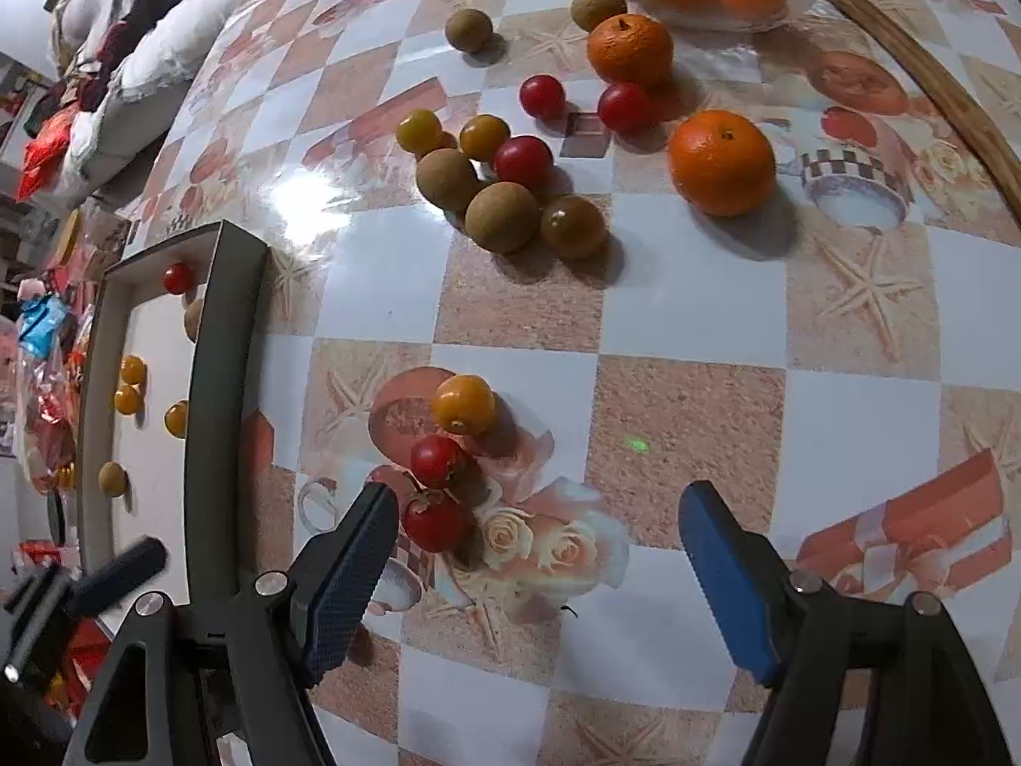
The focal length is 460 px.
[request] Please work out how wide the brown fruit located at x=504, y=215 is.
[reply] I'd say 0.025 meters.
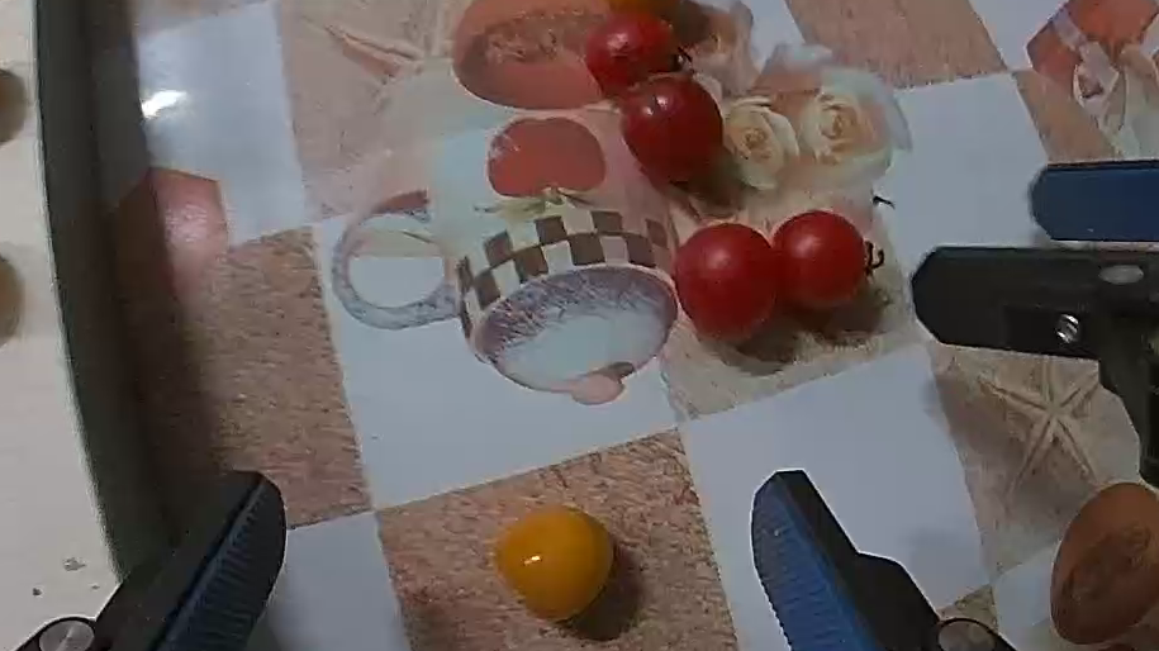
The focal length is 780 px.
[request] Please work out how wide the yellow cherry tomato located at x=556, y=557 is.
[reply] I'd say 0.020 meters.
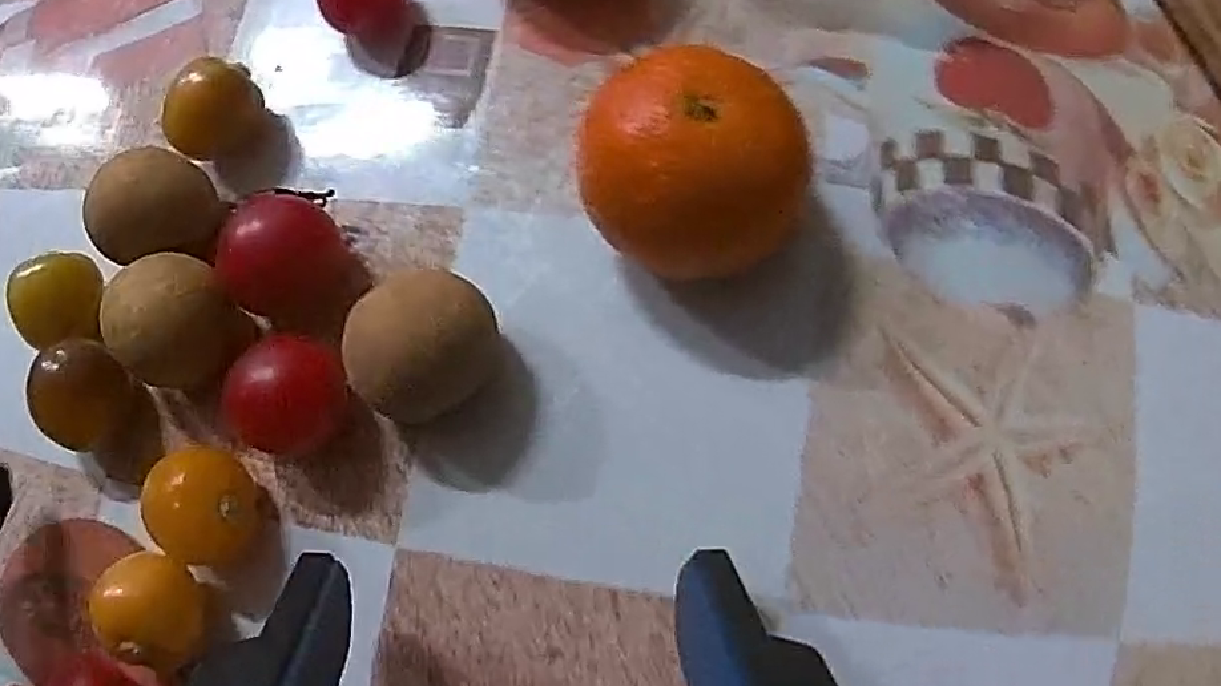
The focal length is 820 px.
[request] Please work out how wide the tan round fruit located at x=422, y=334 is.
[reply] I'd say 0.025 meters.
